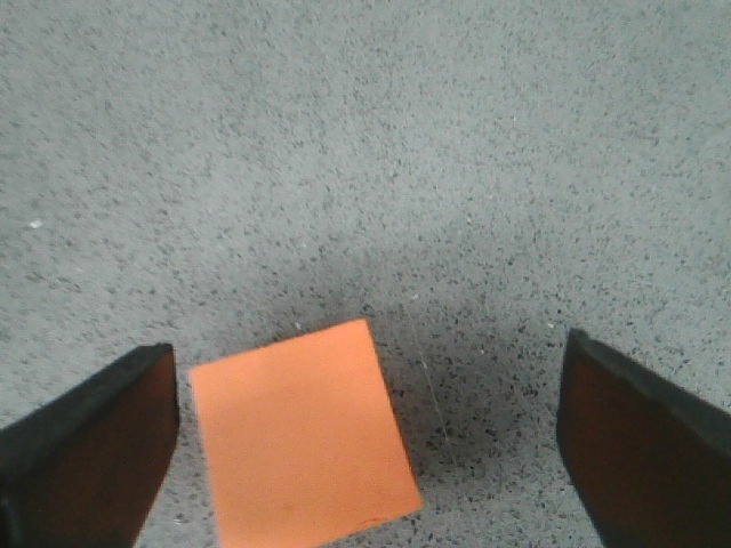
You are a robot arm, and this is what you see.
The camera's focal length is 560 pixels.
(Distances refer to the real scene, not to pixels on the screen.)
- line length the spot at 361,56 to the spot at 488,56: 7.4 cm.
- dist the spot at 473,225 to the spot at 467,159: 3.9 cm.
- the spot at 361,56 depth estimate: 31.7 cm.
